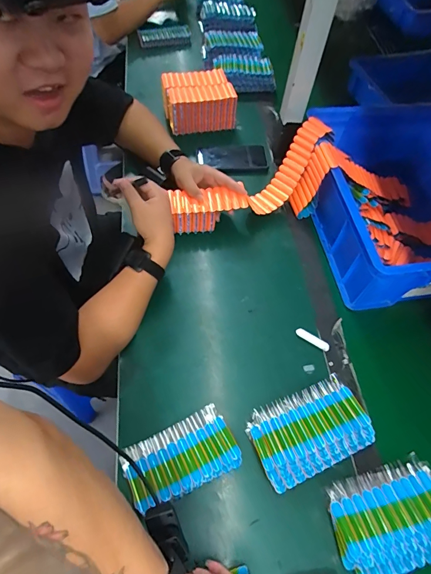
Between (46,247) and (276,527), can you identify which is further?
(46,247)

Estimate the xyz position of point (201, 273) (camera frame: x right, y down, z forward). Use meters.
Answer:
(-0.028, -0.025, 0.705)

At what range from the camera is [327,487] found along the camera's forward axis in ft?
1.703

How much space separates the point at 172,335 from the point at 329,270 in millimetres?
335

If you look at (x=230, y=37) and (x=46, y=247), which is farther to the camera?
(x=230, y=37)

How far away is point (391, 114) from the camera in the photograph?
2.452 ft

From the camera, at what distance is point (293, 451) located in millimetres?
521

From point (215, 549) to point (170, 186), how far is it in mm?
617

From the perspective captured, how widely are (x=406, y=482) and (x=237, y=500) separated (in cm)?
24.0

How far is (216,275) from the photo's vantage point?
70.5cm

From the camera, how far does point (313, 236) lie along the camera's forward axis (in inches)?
30.41

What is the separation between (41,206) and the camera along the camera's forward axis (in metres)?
0.585

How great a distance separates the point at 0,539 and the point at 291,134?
809 millimetres

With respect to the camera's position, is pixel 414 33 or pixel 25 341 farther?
pixel 414 33

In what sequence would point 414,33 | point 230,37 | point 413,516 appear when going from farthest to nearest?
point 414,33, point 230,37, point 413,516

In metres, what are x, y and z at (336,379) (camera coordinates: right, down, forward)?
(0.196, 0.150, 0.596)

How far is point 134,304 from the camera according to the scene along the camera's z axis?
1.938 feet

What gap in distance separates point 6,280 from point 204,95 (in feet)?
1.942

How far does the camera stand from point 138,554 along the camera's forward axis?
330 millimetres

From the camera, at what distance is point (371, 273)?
0.590 m

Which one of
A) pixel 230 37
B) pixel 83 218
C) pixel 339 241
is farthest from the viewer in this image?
pixel 230 37

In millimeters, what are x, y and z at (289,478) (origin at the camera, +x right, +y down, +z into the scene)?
(103, 267, 515)

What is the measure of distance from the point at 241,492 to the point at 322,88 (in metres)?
1.434
